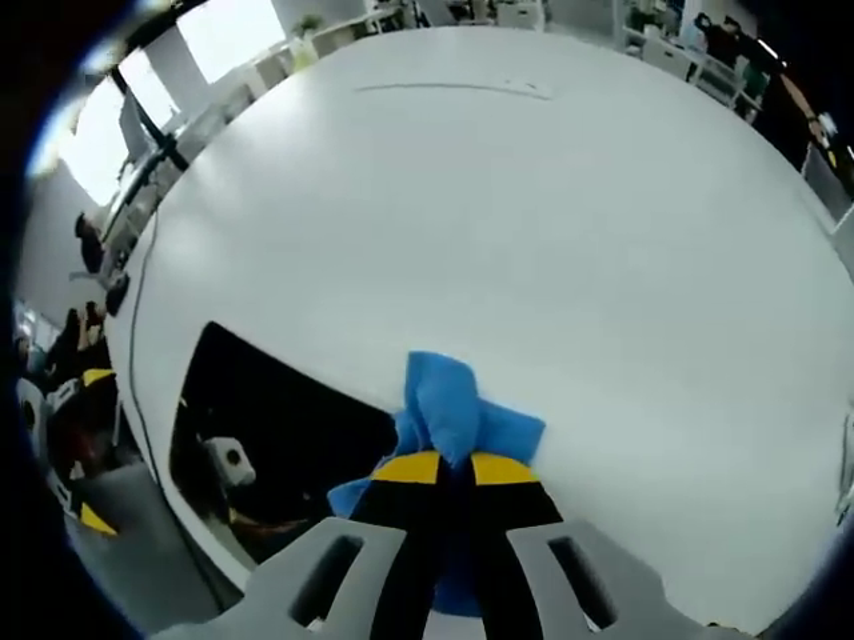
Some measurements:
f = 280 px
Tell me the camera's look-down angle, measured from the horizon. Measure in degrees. 66
